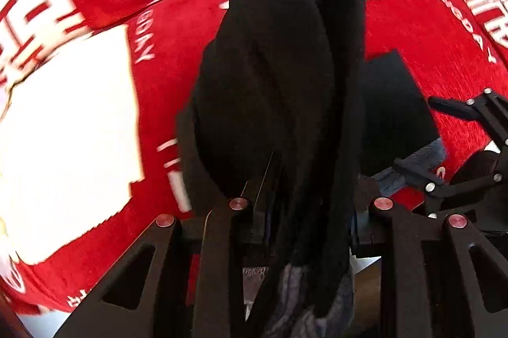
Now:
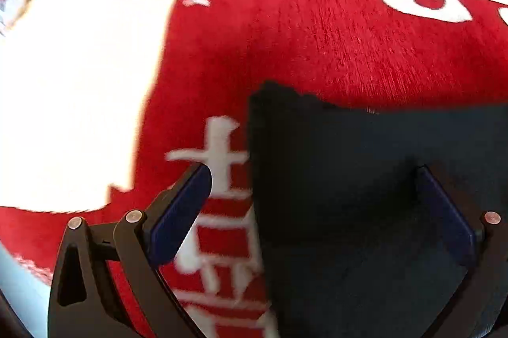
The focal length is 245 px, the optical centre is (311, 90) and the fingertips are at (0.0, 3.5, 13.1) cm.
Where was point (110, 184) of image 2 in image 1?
[130, 182]
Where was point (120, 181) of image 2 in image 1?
[134, 177]
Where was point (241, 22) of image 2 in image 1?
[178, 63]
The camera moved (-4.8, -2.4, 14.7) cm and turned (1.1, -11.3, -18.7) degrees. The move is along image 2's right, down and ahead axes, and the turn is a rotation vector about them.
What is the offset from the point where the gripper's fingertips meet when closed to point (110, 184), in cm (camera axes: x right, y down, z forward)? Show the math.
Match in image 1: (130, 182)
Lens distortion: too large to triangulate
Depth ~ 14.5 cm
Right of the camera ~ -17.3 cm
Down from the camera ~ 8.0 cm
Offset = (right, down, depth) - fingertips = (-17.3, 8.0, 14.5) - (0.0, 3.5, 13.1) = (-17.3, 4.5, 1.4) cm
Between the fingers? no
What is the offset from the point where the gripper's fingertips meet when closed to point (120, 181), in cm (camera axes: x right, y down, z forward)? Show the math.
Match in image 1: (134, 177)
Lens distortion: too large to triangulate
Depth ~ 14.8 cm
Right of the camera ~ -16.1 cm
Down from the camera ~ 7.6 cm
Offset = (right, down, depth) - fingertips = (-16.1, 7.6, 14.8) - (0.0, 3.5, 13.1) = (-16.1, 4.1, 1.7) cm
Between the fingers? no
